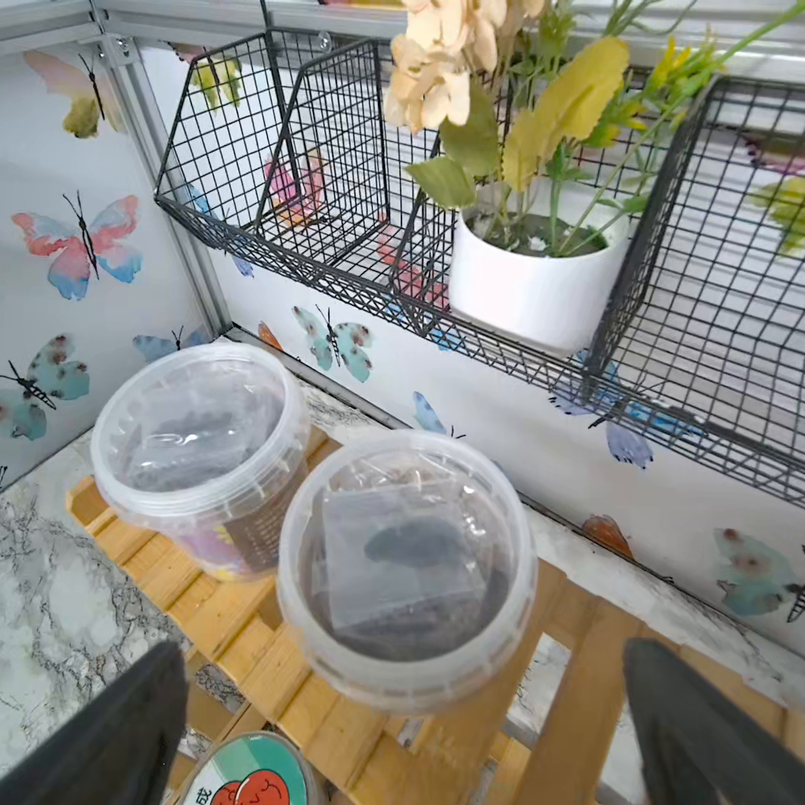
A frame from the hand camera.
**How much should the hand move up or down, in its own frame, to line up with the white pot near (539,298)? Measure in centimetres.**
up 3.0 cm

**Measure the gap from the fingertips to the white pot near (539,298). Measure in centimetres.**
18.7 cm

